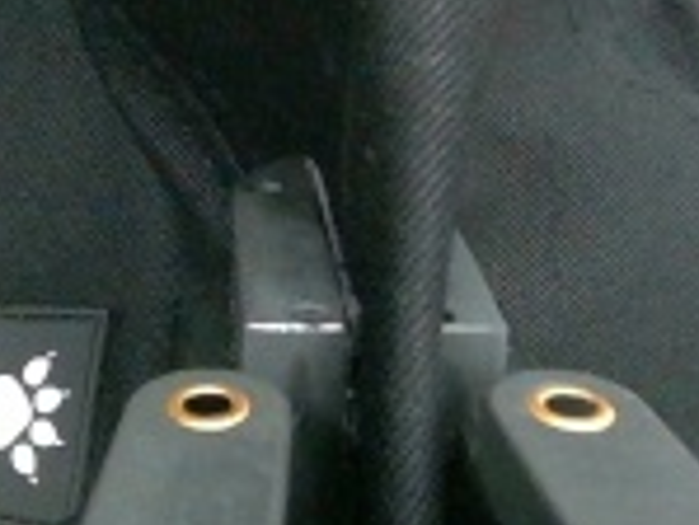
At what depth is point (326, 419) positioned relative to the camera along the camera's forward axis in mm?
83

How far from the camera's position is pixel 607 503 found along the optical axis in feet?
0.21

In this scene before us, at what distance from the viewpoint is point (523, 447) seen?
7.0cm

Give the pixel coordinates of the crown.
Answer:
[391, 339]

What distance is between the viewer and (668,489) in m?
0.07

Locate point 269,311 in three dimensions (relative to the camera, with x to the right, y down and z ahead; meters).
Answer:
(-0.007, 0.004, 0.082)

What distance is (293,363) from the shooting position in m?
0.08

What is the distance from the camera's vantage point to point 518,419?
2.88 inches

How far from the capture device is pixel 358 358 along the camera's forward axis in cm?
8.4

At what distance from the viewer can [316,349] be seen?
81 millimetres
